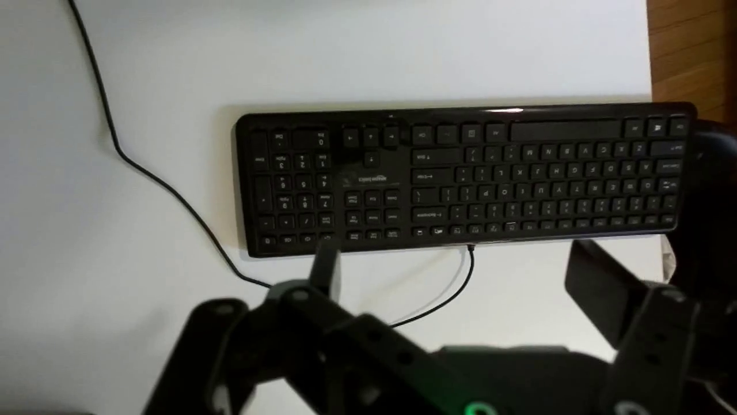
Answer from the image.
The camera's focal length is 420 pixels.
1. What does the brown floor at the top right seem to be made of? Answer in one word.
Wood
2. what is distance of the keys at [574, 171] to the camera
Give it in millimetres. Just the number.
425
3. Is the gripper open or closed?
It is open.
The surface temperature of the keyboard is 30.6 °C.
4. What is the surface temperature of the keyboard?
30.6 °C
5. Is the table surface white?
Yes, it is white.
